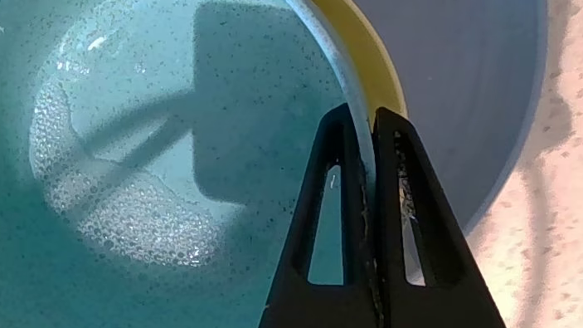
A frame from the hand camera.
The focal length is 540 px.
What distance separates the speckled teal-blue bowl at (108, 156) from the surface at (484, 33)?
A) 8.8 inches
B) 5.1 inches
B

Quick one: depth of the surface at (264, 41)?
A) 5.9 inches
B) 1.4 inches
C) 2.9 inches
A

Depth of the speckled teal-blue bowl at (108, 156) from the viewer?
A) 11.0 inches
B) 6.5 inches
B

